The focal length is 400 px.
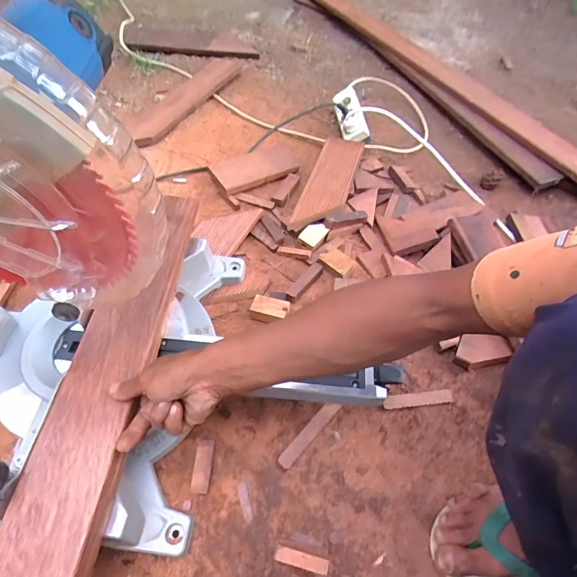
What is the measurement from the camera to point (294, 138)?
3.133ft

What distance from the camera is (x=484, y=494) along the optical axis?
50.0 cm

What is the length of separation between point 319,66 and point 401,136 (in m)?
0.41

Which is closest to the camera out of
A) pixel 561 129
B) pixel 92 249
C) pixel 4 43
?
pixel 4 43

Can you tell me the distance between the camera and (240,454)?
542 mm

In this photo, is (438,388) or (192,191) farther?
(192,191)

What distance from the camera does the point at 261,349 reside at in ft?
1.35

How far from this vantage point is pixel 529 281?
293 mm

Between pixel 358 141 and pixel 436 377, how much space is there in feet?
1.81

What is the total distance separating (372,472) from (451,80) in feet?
3.32

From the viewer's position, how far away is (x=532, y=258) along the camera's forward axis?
0.978 feet

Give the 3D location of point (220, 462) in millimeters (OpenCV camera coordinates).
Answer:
(-91, 233, 533)

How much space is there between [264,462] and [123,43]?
1265mm

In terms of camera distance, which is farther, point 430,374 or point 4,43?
point 430,374

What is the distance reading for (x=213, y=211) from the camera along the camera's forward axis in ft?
2.68

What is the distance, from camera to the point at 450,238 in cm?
74.1

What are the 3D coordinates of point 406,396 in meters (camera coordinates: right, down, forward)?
(0.175, 0.160, 0.589)

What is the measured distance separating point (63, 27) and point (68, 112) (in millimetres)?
210

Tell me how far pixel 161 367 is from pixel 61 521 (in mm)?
171

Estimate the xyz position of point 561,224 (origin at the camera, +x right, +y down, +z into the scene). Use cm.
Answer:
(57.6, -13.5, 84.0)

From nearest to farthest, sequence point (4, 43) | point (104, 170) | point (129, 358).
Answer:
point (4, 43) < point (104, 170) < point (129, 358)

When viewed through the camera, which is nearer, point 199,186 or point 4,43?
point 4,43

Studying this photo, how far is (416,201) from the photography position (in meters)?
0.83
